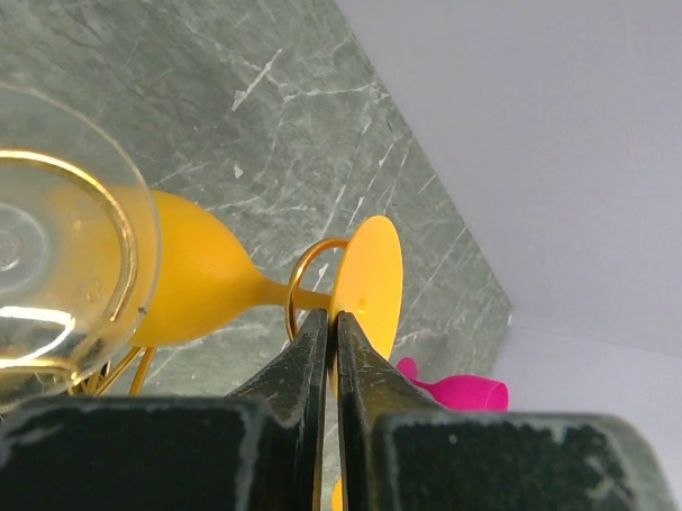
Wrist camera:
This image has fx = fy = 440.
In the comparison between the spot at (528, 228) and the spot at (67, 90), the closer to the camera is the spot at (67, 90).
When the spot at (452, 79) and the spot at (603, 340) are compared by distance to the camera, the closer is the spot at (452, 79).
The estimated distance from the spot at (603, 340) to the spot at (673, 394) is 6.3 inches.
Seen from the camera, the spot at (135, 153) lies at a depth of 15.8 inches.
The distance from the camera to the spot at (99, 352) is 4.2 inches.
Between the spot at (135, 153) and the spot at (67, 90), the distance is 2.8 inches.
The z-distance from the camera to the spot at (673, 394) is 33.0 inches.
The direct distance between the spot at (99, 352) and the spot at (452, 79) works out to 23.1 inches.
